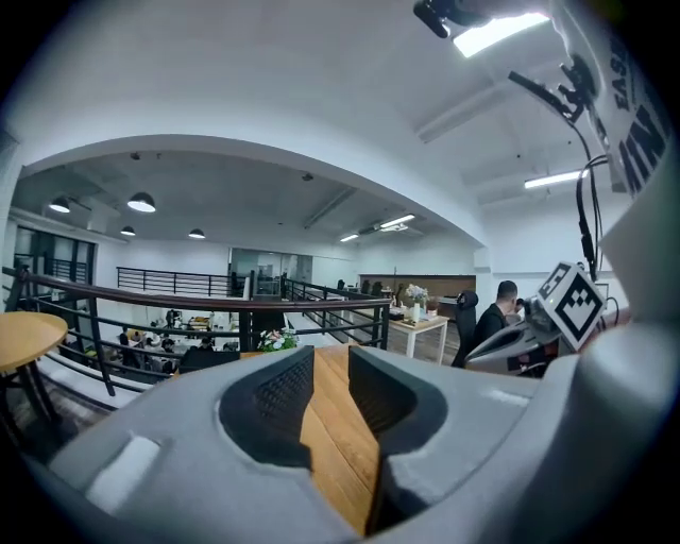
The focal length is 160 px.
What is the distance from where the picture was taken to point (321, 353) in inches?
33.90

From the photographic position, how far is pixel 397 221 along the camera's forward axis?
13.946 feet

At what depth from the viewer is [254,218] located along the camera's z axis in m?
5.333

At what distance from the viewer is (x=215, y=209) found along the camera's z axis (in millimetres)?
4658

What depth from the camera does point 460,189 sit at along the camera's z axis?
2507 mm

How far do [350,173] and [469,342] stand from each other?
6.033 feet

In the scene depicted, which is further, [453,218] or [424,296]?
[453,218]

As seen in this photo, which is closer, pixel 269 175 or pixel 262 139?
pixel 262 139

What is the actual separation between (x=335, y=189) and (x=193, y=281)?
5.719 m

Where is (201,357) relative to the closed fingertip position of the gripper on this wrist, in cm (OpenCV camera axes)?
(-55.8, 30.4, 38.2)

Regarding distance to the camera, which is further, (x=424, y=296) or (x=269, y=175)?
(x=269, y=175)

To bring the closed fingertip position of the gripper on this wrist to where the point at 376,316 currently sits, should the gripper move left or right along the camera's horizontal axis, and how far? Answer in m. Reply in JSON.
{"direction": "right", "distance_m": 0.418}

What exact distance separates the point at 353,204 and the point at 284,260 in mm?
3414

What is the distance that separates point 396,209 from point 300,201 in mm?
2965

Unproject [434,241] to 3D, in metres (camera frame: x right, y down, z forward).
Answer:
(3.068, -0.895, 4.579)

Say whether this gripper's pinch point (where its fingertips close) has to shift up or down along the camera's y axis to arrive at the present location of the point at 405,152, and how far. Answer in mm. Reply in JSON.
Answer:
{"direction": "up", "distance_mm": 1605}

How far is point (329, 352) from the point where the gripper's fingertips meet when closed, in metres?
0.884

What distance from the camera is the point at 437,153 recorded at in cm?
215.6

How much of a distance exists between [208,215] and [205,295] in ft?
9.457

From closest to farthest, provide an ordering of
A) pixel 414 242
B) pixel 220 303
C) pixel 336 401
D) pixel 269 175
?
pixel 336 401, pixel 220 303, pixel 269 175, pixel 414 242

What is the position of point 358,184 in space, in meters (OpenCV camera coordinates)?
(0.217, -0.847, 1.469)

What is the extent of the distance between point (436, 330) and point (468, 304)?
2.786m

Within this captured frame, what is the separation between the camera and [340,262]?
631.5 cm

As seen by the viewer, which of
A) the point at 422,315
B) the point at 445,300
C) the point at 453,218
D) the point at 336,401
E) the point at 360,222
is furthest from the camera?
the point at 360,222

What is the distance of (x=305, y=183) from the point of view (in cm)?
370.1

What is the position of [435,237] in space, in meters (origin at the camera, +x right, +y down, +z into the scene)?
(3.104, -1.030, 4.561)

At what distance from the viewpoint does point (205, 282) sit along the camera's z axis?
487.5cm
